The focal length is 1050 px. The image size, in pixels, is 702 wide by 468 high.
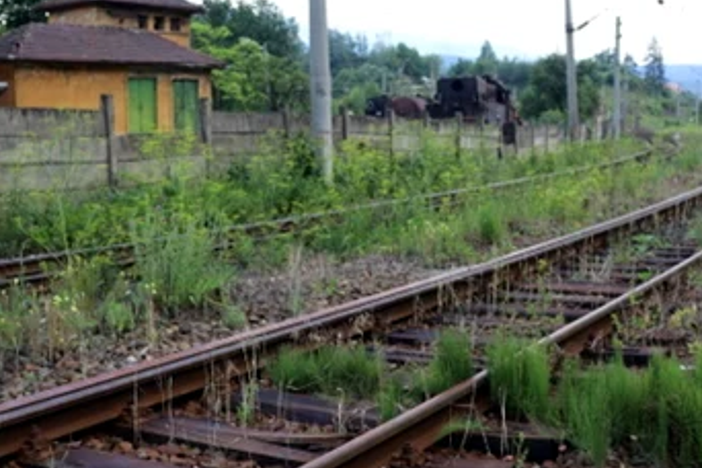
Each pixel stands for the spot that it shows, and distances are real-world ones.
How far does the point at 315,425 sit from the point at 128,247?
594cm

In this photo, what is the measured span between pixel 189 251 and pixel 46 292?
52.4 inches

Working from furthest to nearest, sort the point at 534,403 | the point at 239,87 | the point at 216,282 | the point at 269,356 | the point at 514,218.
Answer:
the point at 239,87 → the point at 514,218 → the point at 216,282 → the point at 269,356 → the point at 534,403

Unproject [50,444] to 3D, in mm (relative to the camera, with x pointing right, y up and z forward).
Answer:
(-1518, -1061, 5262)

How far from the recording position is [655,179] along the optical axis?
22.9 meters

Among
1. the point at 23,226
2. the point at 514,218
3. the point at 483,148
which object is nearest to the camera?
the point at 23,226

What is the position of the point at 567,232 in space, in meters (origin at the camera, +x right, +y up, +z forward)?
(2.89, 0.02, 14.18)

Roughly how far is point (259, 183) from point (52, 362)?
9.06 m

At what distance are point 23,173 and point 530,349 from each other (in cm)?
991

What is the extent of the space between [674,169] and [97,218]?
719 inches

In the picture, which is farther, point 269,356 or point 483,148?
point 483,148

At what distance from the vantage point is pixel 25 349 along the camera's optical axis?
24.1 feet

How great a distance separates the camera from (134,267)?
982 cm

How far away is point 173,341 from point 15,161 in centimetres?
708

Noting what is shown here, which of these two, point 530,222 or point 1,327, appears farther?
point 530,222

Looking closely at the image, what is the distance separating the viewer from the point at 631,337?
7670mm

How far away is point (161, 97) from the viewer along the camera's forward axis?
117ft

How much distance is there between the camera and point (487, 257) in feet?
39.4

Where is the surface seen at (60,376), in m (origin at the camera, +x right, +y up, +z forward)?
(-1.90, -0.93, 6.81)

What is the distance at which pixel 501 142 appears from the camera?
2870 cm

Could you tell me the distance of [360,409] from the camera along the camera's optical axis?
5.91 metres

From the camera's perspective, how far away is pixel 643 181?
70.7ft
